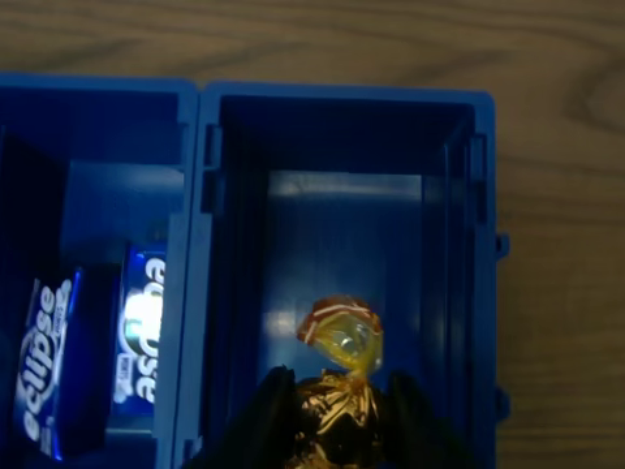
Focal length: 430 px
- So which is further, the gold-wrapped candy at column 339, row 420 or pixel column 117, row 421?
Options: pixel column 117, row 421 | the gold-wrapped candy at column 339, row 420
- pixel column 117, row 421
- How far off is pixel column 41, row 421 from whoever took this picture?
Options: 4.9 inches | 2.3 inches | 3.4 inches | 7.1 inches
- 7.1 inches
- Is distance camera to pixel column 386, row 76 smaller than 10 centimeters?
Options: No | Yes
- No
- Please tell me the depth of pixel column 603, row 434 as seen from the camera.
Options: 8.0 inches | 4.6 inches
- 8.0 inches
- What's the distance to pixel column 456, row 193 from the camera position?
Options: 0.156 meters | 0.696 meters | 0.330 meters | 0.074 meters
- 0.156 meters
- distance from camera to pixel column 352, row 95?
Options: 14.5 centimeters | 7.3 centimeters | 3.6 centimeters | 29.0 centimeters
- 14.5 centimeters
